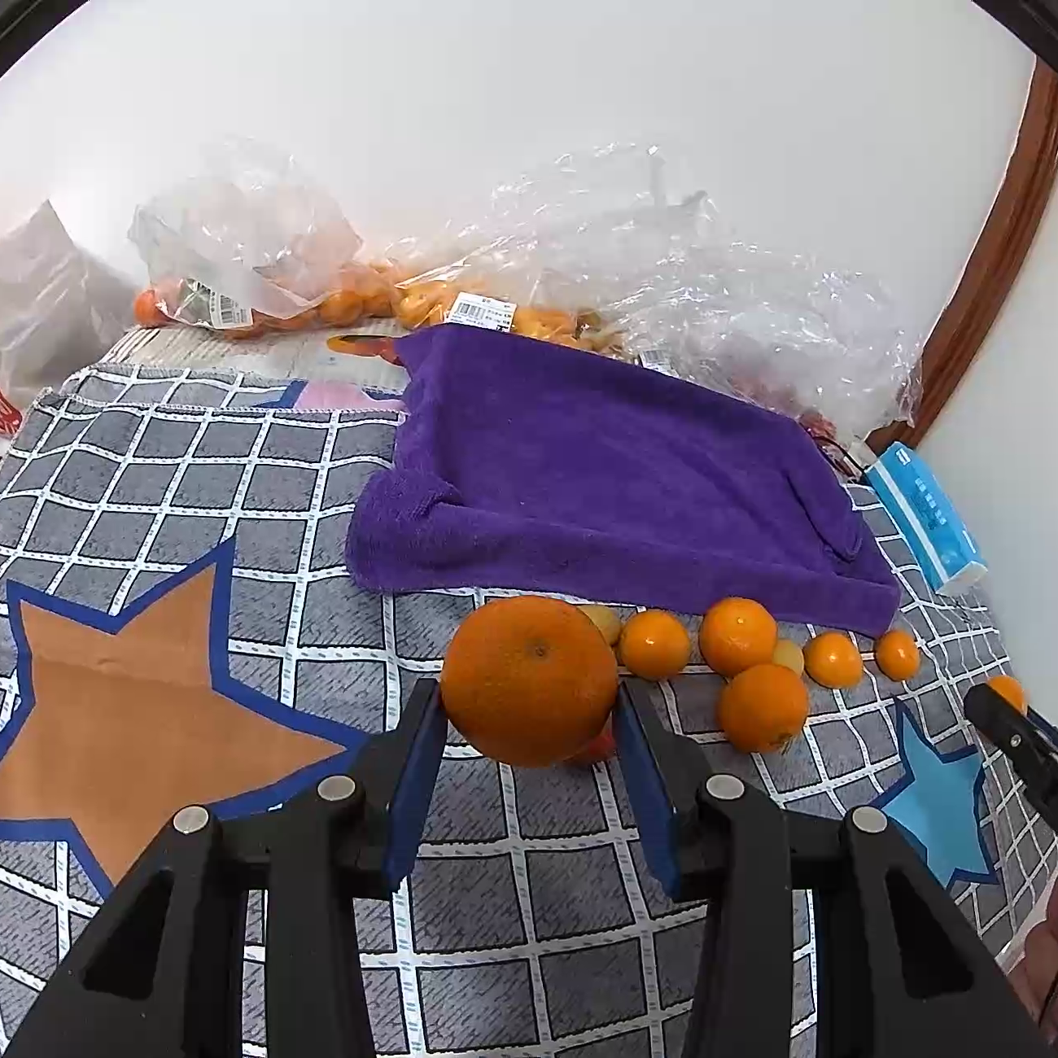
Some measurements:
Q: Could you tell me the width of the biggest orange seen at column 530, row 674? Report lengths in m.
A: 0.039 m
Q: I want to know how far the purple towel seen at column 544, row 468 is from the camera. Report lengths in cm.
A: 29.9 cm
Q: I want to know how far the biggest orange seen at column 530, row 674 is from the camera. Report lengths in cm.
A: 10.1 cm
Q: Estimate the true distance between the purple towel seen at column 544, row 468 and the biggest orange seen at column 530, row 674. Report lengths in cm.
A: 21.4 cm
